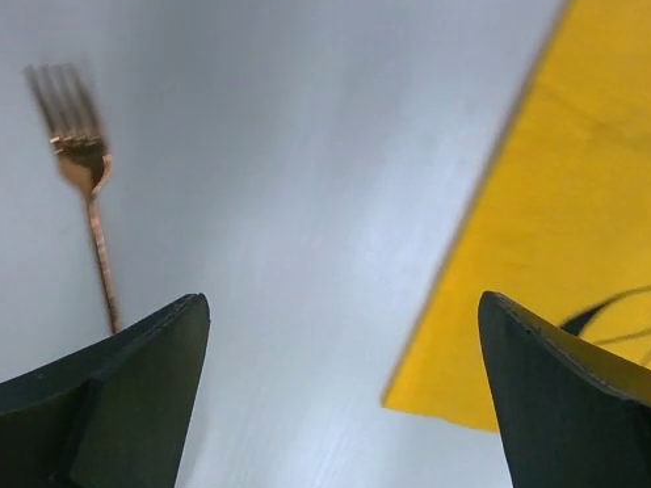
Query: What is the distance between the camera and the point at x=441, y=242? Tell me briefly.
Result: About 27.6 cm from the camera.
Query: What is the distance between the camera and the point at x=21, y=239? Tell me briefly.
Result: About 25.1 cm from the camera.
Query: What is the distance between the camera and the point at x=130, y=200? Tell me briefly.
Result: About 24.9 cm from the camera.
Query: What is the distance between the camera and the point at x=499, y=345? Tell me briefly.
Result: About 12.9 cm from the camera.
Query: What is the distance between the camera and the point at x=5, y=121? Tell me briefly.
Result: About 22.9 cm from the camera.
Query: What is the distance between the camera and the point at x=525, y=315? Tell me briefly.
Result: About 12.1 cm from the camera.
